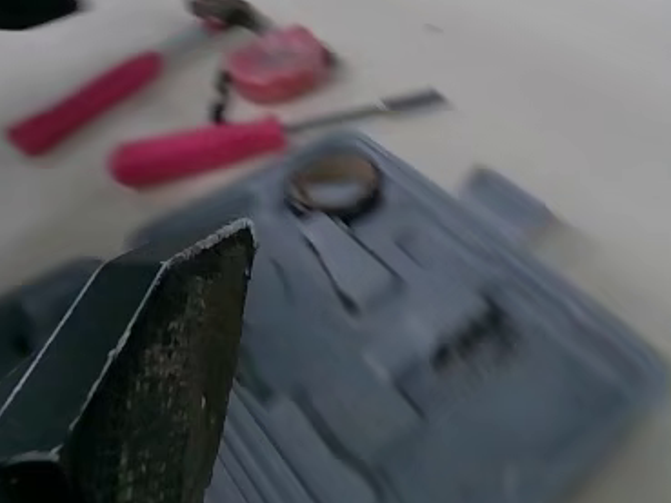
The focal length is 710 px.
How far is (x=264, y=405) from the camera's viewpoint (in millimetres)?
245

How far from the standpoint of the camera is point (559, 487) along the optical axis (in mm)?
201

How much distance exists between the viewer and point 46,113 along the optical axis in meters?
0.413

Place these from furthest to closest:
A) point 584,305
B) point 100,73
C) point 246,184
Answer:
point 100,73 > point 246,184 > point 584,305

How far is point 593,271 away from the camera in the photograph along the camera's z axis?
265mm

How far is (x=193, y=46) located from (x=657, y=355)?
34.5 centimetres

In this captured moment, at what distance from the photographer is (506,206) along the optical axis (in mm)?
289

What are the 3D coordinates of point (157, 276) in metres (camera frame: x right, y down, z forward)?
(-0.018, 0.002, 0.074)

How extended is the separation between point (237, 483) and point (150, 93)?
0.275m

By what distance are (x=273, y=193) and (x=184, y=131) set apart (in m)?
0.073

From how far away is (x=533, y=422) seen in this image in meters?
0.226

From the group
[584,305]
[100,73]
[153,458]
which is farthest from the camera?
[100,73]

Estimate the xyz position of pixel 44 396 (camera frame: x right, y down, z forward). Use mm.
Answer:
(-24, 12, 64)

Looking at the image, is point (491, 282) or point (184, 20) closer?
point (491, 282)

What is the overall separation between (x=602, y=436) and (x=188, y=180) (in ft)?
0.774

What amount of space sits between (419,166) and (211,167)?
0.107 m

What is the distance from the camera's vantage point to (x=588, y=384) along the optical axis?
0.757 ft

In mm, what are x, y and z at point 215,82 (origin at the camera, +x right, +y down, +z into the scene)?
(-70, -100, 427)

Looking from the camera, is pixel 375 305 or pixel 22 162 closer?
pixel 375 305

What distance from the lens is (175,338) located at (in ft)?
0.251

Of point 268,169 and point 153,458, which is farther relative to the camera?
point 268,169

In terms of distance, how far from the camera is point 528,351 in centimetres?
24.5

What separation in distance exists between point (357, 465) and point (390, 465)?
0.010 metres
